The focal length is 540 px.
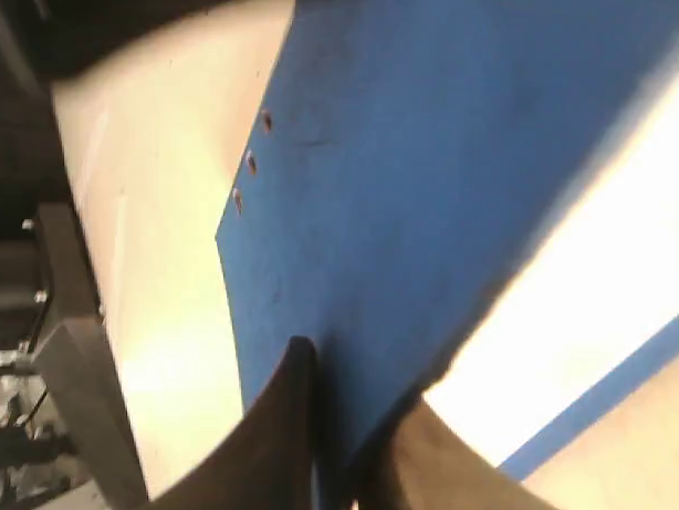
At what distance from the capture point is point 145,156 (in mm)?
350

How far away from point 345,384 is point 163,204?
26.3 cm

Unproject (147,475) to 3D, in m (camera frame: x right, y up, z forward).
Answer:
(-0.121, -0.139, 0.354)

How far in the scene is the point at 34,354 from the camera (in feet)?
1.45

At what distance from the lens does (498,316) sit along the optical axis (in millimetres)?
159

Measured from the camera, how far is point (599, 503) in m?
0.14

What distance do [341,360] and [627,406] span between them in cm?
7.6

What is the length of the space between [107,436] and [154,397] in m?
0.16

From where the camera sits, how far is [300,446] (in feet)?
0.26

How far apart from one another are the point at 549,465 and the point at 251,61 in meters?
0.21

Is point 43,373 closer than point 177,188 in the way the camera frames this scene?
No

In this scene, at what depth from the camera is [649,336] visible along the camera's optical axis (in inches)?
5.06

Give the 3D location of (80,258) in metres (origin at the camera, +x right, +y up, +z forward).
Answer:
(-0.205, -0.002, 0.434)

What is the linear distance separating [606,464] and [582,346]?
28mm

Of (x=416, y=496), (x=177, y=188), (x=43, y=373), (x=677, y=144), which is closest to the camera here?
(x=416, y=496)

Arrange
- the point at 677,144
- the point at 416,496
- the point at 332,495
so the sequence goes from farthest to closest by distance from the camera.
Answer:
the point at 677,144 → the point at 332,495 → the point at 416,496

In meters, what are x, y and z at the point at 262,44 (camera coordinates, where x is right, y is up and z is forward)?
(-0.035, 0.097, 0.247)

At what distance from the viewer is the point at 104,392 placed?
432 mm

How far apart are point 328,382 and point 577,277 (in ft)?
0.25

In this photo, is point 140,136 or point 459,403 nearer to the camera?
point 459,403

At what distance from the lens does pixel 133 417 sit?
1.216 ft

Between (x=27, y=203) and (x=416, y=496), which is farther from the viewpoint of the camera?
(x=27, y=203)

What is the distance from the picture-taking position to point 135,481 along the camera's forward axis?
1.633 ft
